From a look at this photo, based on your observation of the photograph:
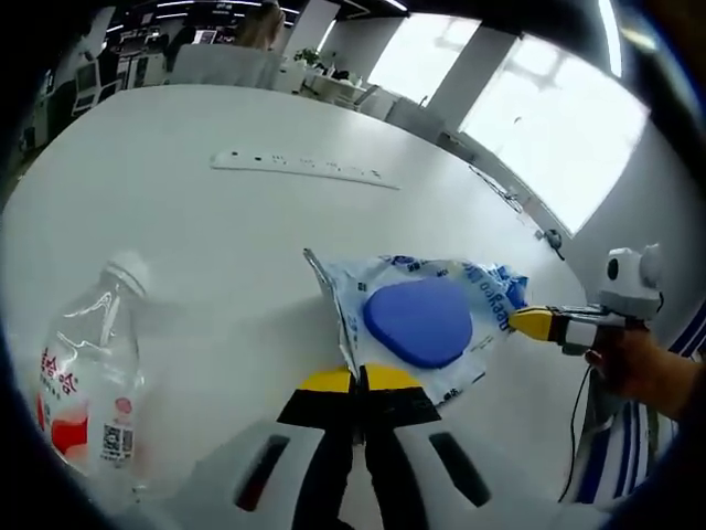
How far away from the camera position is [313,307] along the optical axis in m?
0.162

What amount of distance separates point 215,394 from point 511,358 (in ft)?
0.966

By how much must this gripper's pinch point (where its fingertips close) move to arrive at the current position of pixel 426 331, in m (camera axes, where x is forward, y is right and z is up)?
(0.030, 0.050, 0.002)

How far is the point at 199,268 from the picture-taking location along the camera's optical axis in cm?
13.7

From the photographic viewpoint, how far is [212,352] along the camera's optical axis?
10.8 centimetres

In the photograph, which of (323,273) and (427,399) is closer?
(427,399)

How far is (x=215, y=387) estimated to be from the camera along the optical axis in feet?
0.316

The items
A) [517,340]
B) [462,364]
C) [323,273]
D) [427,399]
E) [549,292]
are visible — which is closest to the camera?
[427,399]

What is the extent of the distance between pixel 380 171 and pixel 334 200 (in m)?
0.176

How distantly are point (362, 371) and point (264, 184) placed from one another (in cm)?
21.6

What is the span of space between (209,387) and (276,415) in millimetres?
41

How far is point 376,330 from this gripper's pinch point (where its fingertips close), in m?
0.023

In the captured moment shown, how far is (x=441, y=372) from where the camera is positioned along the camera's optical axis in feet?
0.472

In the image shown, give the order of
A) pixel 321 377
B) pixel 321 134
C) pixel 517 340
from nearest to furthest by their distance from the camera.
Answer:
1. pixel 321 377
2. pixel 517 340
3. pixel 321 134

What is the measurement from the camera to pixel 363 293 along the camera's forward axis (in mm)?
157

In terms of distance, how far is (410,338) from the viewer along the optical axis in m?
0.145

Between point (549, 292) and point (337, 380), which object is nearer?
point (337, 380)

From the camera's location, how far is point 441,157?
0.889m

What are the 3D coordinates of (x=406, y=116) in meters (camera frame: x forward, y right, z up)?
(1.791, 0.431, 1.334)

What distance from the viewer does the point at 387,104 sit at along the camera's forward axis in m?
3.007

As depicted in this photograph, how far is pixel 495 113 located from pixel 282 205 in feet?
9.038

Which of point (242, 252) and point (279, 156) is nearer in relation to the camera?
point (242, 252)

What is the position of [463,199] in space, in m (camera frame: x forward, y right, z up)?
(0.557, 0.277, 0.168)

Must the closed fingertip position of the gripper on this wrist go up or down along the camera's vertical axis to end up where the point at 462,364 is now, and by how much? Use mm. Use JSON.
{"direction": "down", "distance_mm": 29}

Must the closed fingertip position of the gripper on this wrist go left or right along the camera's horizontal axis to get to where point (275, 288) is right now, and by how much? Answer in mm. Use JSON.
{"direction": "left", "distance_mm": 57}

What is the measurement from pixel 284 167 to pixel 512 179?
92.62 inches

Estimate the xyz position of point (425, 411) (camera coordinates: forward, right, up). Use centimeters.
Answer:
(6.9, 2.4, -5.3)
